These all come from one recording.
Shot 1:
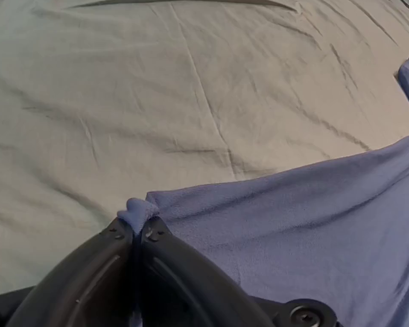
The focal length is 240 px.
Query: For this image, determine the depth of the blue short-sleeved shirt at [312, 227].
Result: 8in
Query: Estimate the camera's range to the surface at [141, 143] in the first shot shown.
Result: 9in
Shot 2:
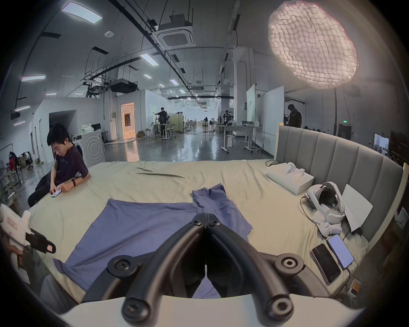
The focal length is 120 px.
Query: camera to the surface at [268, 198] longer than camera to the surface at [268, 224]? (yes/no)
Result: yes
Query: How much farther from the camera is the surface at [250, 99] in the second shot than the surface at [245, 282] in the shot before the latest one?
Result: 140in
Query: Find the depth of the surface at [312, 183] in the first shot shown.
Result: 8in
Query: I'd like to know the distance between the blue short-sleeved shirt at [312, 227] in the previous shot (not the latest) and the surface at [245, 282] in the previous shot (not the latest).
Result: 3in
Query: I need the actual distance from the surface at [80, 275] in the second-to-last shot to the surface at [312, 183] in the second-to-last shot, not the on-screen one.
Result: 8in
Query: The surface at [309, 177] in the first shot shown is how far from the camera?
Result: 8in
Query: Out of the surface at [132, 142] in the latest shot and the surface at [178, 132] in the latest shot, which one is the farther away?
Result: the surface at [178, 132] in the latest shot
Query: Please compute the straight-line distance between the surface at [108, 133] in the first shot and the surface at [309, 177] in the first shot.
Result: 8in
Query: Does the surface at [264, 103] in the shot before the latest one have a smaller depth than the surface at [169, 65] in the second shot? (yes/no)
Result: yes
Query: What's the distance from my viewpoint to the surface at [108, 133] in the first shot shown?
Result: 9in
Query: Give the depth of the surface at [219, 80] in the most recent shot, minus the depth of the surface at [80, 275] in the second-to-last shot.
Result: 244in
